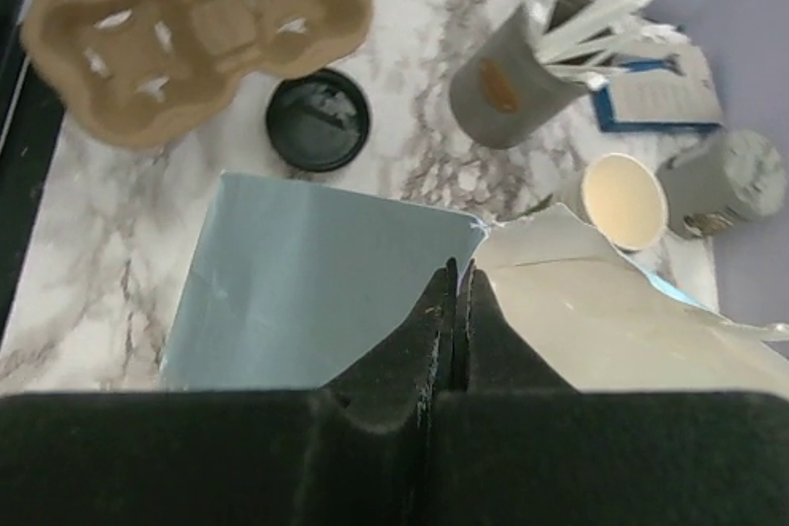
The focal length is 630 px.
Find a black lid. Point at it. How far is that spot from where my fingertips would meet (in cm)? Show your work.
Where the fingertips would meet: pixel (461, 285), depth ≈ 14.9 cm
Black lid: pixel (317, 112), depth ≈ 56.8 cm
Ahead = object depth - fingertip depth = 56.8 - 14.9 = 41.9 cm
Right of the fingertips ≈ -14.8 cm
Down from the fingertips ≈ -10.2 cm
Total distance = sqrt(ahead^2 + right^2 + down^2) = sqrt(41.9^2 + (-14.8)^2 + (-10.2)^2) = 45.6 cm
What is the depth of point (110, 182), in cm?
49.9
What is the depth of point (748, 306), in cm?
74.6
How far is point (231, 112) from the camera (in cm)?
56.2
